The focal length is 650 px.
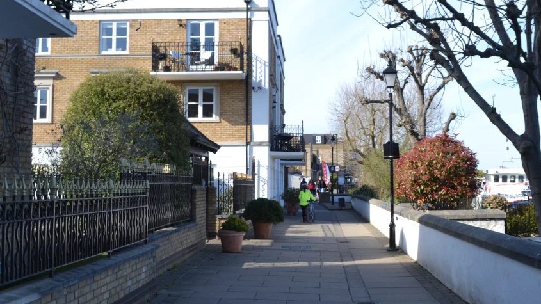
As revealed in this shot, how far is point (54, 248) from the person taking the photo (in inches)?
249

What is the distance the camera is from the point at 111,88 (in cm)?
1615

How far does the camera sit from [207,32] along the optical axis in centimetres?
2849

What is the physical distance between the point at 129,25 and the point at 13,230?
2420 cm

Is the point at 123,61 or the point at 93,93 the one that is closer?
the point at 93,93

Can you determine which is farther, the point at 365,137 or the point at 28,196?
the point at 365,137

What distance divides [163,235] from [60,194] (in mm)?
5075

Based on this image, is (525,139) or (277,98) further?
(277,98)

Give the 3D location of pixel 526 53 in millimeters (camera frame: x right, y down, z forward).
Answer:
(3944, -1518, 9716)

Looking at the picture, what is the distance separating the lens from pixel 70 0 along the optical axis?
762 cm

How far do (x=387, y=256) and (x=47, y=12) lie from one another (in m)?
10.6

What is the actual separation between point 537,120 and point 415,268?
12.2 ft

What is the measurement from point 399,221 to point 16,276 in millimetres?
12444

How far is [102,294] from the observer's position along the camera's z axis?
7181 mm

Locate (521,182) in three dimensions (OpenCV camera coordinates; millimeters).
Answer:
(24304, 2994, 61444)

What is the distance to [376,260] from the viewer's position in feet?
47.1

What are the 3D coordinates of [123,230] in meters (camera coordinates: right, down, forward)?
(-1.90, 1.01, 8.59)

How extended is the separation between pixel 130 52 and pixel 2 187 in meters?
23.8

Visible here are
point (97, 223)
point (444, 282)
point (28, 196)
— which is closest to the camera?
point (28, 196)

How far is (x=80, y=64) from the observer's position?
28.1m

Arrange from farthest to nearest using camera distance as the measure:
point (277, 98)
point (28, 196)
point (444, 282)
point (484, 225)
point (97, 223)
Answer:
point (277, 98) → point (484, 225) → point (444, 282) → point (97, 223) → point (28, 196)

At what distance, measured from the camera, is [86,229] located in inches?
284

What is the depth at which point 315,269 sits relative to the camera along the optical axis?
1293 centimetres
